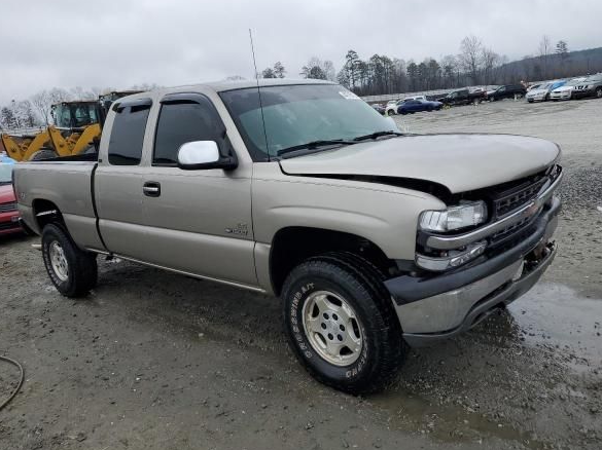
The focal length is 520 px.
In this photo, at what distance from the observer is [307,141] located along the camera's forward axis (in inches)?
144

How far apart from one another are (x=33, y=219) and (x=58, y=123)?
56.1 ft

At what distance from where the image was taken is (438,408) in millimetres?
3079

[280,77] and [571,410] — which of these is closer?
[571,410]

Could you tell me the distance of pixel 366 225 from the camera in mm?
2811

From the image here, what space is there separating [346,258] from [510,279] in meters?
0.95

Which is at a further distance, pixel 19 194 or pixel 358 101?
pixel 19 194

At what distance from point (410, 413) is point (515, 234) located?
3.97ft

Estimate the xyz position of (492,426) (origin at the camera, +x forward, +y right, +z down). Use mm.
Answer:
(2850, 1046, 1105)

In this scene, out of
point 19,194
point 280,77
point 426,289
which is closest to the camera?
point 426,289

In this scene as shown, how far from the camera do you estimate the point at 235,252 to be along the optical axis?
3.61 m

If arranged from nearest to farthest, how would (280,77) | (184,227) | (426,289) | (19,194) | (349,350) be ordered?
(426,289)
(349,350)
(184,227)
(280,77)
(19,194)

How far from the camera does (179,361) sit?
3.97 m

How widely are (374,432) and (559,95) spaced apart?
36350 millimetres

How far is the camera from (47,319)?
5.17 metres

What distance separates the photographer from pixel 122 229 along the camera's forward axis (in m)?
4.55

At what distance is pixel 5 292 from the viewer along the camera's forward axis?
245 inches

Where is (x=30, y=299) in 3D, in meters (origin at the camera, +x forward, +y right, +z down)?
(5.85, -3.02, 0.83)

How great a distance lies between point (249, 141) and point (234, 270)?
918 millimetres

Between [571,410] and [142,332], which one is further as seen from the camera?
[142,332]

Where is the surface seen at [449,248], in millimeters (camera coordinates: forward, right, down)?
(2619, 748, 117)

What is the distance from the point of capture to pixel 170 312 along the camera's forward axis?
4.94 metres

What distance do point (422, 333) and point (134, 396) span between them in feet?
6.61
